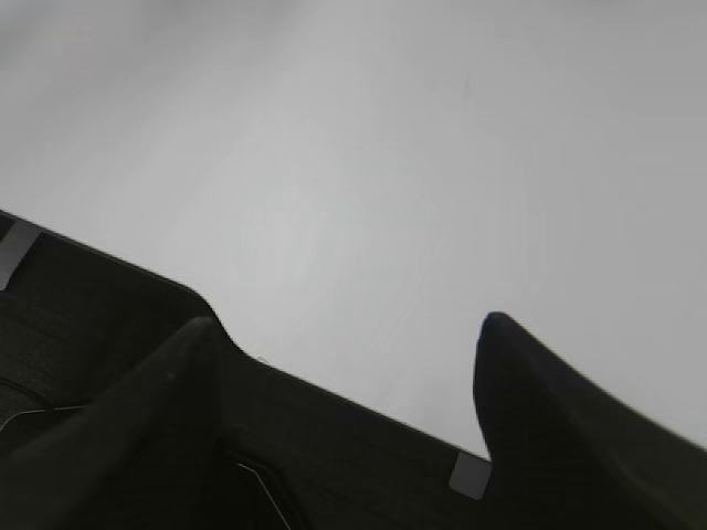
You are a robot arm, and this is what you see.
Need to know the nearer one: the point at column 343, row 285 or the point at column 37, row 342.
The point at column 343, row 285
Guess how far the point at column 67, row 402 is from the lens.
Approx. 965 millimeters
what is distance of the point at column 90, row 179 to the camera
Approx. 355 millimeters
how far away is the point at column 352, row 334 from the camera in this shot
Approx. 314 millimeters
